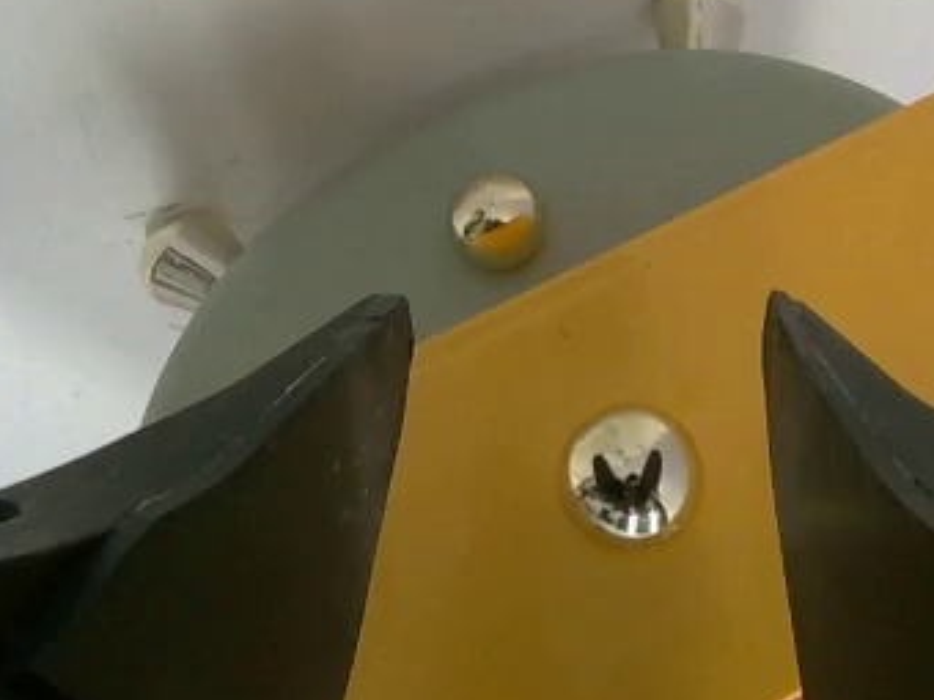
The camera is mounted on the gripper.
The chrome knob at pixel (630, 473) within 0.7 inches of the fingers' ends?
No

